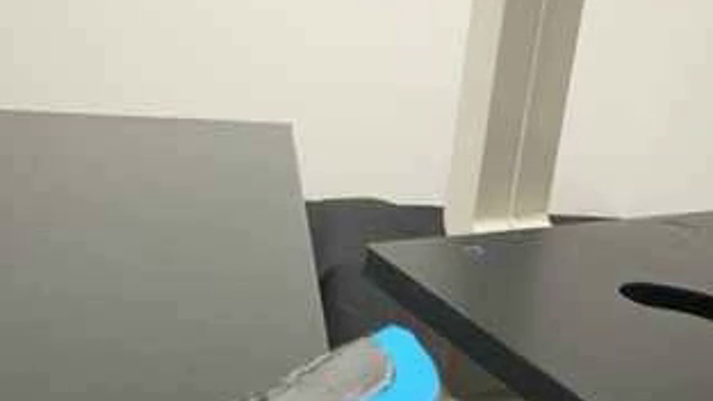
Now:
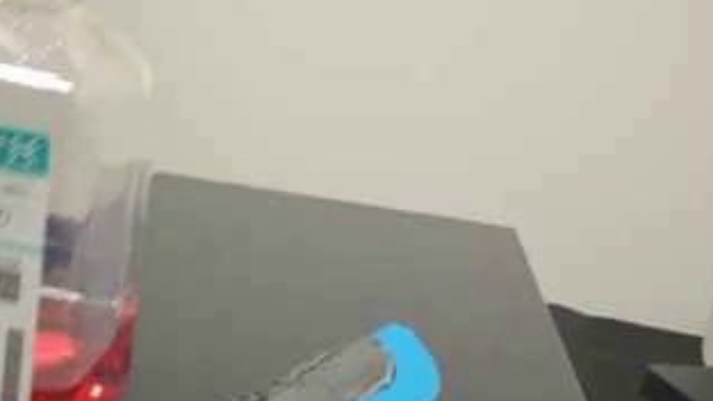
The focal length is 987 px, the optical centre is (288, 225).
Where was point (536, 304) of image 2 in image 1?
[295, 202]
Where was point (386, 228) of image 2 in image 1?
[147, 137]
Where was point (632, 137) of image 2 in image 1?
[420, 21]
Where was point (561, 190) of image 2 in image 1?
[358, 81]
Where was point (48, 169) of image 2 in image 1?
out of view
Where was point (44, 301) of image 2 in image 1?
out of view
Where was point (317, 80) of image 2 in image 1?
out of view
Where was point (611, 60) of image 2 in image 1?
out of view
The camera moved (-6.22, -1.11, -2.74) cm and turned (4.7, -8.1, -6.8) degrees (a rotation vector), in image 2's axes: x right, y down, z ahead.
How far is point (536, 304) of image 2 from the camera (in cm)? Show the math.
In image 1: (295, 202)
Lens distortion: small
With the camera's turn undone = (295, 202) rotated by (-4.7, 8.1, 6.8) degrees = (433, 293)
Shift in x = 433 - 536 = -103 px
Pixels from centre = 433 - 288 = 145 px
Depth = (focal length * move right - pixels from centre * move ahead) / shift = (987 * (-6.22) - 145 * (-2.74)) / (-103) = (-6139.14 - (-397.3)) / (-103) = -5741.84 / (-103) = 55.7 cm
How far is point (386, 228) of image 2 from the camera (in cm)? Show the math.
In image 1: (147, 137)
Lens distortion: small
With the camera's turn undone = (147, 137) rotated by (-4.7, 8.1, 6.8) degrees = (294, 211)
Shift in x = 294 - 386 = -92 px
Pixels from centre = 294 - 288 = 6 px
Depth = (focal length * move right - pixels from centre * move ahead) / shift = (987 * (-6.22) - 6 * (-2.74)) / (-92) = (-6139.14 - (-16.44)) / (-92) = -6122.7 / (-92) = 66.6 cm
